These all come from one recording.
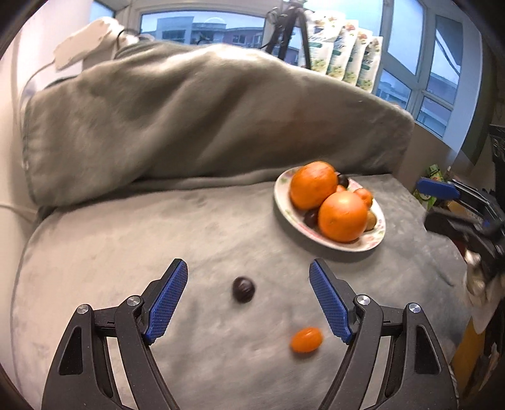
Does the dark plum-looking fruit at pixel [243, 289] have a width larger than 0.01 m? yep
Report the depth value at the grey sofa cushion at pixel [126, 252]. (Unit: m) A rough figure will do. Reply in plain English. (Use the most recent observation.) The camera is separated from the grey sofa cushion at pixel [126, 252] by 0.19 m.
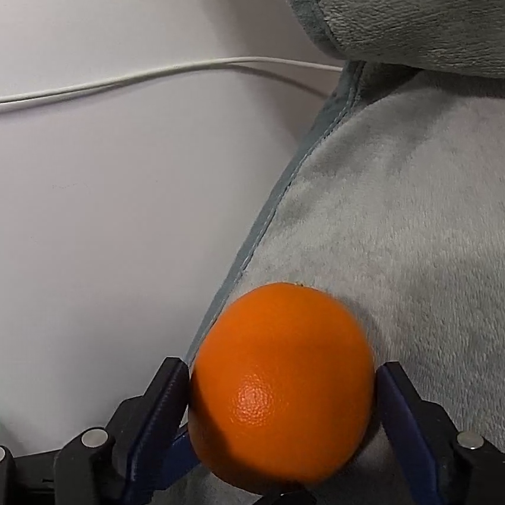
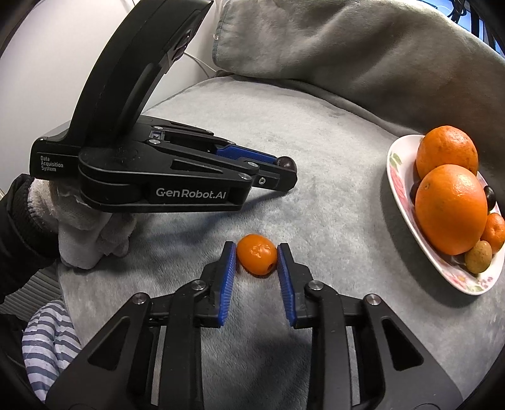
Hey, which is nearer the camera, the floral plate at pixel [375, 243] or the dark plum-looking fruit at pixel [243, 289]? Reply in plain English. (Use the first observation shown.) Out of the floral plate at pixel [375, 243] and the dark plum-looking fruit at pixel [243, 289], closest to the camera is the dark plum-looking fruit.
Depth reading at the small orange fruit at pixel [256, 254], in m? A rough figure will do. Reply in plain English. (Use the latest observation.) The camera sees the small orange fruit at pixel [256, 254] at a depth of 0.12 m.
